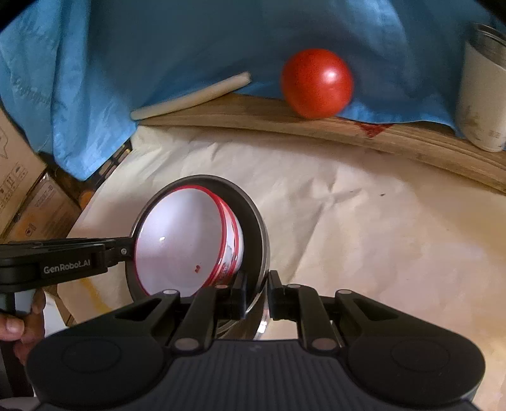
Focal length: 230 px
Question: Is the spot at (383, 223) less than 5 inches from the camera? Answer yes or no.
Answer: No

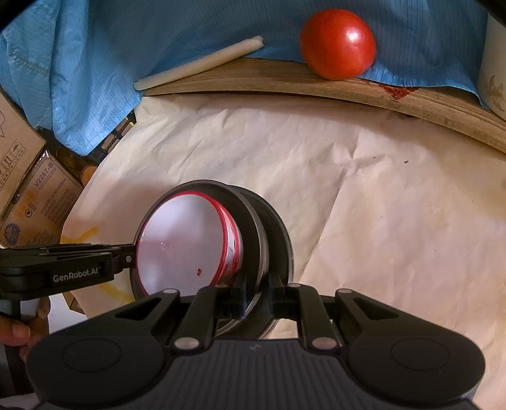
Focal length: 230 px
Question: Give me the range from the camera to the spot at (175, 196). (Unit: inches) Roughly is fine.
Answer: Approx. 6 inches

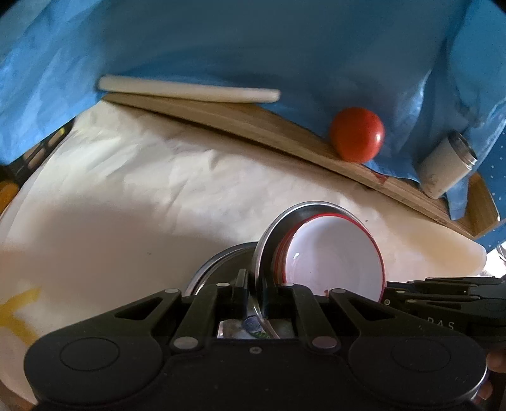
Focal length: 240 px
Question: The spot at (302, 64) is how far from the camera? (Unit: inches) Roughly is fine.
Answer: Approx. 10 inches

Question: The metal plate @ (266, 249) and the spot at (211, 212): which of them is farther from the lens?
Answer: The spot at (211, 212)

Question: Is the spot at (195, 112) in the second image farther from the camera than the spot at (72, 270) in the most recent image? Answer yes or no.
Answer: Yes

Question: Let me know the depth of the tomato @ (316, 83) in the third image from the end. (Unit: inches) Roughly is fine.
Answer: Approx. 7 inches

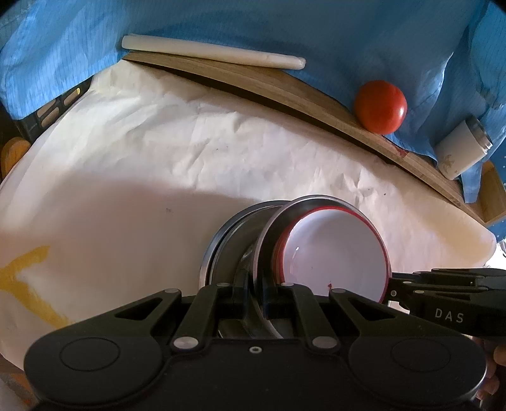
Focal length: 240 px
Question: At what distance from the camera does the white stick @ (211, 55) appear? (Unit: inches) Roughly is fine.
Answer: Approx. 9 inches

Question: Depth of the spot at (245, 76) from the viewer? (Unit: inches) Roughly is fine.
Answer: Approx. 10 inches

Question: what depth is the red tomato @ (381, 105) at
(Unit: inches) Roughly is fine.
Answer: Approx. 9 inches

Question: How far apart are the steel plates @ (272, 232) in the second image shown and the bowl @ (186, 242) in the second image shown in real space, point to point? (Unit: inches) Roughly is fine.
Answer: Approx. 2 inches

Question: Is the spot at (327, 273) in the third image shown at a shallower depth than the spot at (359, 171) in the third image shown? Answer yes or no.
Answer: Yes

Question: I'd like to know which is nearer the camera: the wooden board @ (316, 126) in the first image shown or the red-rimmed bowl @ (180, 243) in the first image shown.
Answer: The red-rimmed bowl

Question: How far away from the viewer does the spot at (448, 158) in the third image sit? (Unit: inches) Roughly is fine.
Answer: Approx. 10 inches

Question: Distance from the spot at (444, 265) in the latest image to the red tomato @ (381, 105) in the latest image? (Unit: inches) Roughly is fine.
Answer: Approx. 12 inches

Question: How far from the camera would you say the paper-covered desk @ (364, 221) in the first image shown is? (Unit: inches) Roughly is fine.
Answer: Approx. 9 inches

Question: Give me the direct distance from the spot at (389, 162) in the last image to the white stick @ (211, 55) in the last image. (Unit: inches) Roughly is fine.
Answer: Approx. 12 inches

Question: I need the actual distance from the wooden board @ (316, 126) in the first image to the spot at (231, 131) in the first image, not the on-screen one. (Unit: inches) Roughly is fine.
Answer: Approx. 6 inches

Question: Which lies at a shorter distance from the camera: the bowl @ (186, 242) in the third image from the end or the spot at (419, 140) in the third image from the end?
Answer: The bowl @ (186, 242) in the third image from the end

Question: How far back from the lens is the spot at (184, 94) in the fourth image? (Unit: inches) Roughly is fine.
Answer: Approx. 12 inches

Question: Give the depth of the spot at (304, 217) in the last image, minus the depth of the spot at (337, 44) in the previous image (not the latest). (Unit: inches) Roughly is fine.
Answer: -2 inches

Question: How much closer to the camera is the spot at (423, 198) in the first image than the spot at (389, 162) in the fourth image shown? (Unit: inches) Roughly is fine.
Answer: 5 inches

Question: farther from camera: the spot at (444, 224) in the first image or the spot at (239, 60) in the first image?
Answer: The spot at (239, 60) in the first image

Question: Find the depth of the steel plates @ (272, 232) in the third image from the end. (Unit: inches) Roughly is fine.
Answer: Approx. 6 inches

